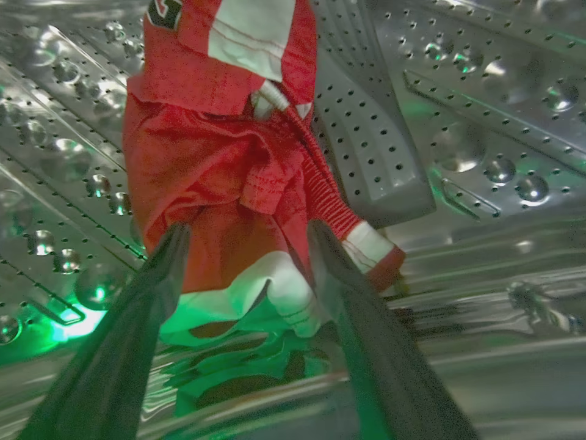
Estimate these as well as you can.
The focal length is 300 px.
Please give distance of the spot at (20, 153) from the spot at (484, 150). [inches] Answer in JSON.
=> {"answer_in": 13.6}
quick check: the spot at (71, 241) or the spot at (484, 150) closer to cam? Answer in JSON.
=> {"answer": "spot at (71, 241)"}
Checking: how far is the spot at (46, 130) from my camera right now (inches)? Answer in JSON.
=> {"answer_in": 8.2}
How far back from the lens is the spot at (326, 103) (inches)? Answer in JSON.
=> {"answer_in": 8.8}
From the camera, how far is the spot at (46, 362) (inches)? Answer in JSON.
=> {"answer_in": 7.3}
What is the distance between the camera and the spot at (20, 153) (inches)? Answer in JSON.
=> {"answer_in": 7.7}
